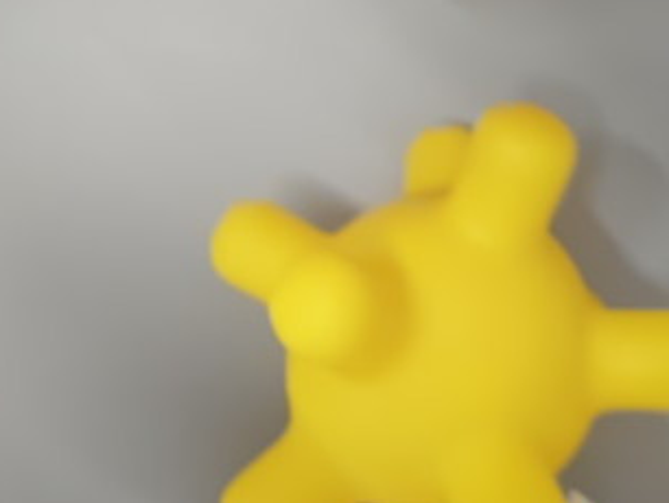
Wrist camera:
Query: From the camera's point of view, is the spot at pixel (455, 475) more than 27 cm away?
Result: No
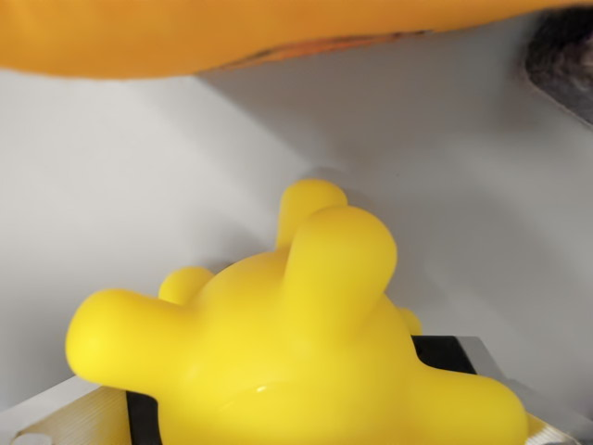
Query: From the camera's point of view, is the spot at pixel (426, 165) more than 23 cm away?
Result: No
